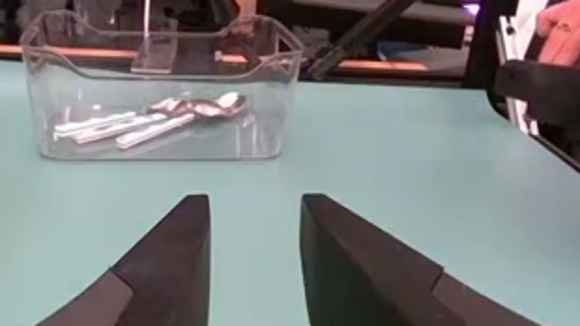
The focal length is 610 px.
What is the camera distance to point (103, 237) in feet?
1.390

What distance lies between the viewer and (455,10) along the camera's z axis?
1.058 meters

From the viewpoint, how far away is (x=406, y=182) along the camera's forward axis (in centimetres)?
56.3

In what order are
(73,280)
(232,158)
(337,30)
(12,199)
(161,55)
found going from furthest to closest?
(337,30), (161,55), (232,158), (12,199), (73,280)

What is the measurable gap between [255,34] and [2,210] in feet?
1.087

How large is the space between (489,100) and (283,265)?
0.482m

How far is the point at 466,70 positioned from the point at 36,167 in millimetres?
563

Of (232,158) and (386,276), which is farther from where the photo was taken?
(232,158)

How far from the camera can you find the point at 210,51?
0.643 meters

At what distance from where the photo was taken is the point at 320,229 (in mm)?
93

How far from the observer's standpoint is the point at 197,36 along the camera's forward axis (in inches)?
24.94

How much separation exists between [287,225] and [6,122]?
317 mm

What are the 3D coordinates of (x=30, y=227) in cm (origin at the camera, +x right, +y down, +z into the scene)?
(-18.8, 4.7, 42.1)

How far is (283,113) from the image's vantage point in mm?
564

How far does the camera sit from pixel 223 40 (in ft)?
2.107

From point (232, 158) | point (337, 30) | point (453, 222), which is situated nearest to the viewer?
point (453, 222)

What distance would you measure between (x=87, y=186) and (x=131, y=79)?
100mm

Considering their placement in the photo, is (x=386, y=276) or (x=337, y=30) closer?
(x=386, y=276)

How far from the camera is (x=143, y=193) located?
0.488 m

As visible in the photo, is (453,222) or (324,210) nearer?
(324,210)

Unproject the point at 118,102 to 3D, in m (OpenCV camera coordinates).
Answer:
(-0.152, -0.053, 0.518)

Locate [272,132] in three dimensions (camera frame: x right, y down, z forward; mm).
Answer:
(-19, -29, 568)

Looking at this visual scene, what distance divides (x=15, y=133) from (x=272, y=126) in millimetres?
250
